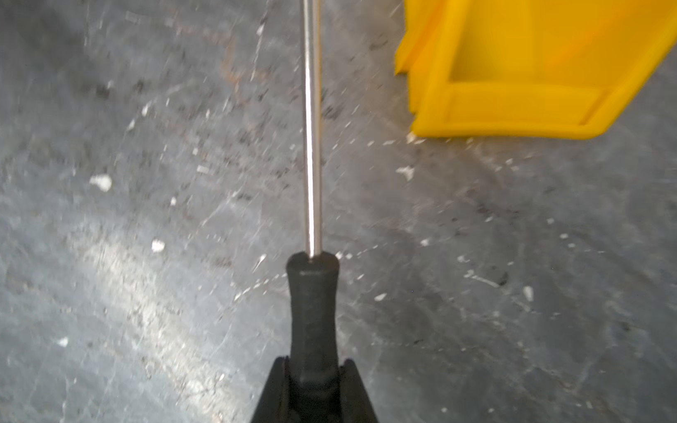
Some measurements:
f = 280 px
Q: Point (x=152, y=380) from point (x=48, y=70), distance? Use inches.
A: Approximately 7.7 in.
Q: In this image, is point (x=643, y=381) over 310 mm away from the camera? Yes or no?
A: no
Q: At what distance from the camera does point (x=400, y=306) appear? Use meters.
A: Looks like 0.180 m.
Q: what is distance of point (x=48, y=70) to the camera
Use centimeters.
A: It's about 16.9 cm away.
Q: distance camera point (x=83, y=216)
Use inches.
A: Around 6.3 in.
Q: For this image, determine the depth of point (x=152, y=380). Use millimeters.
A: About 156 mm.
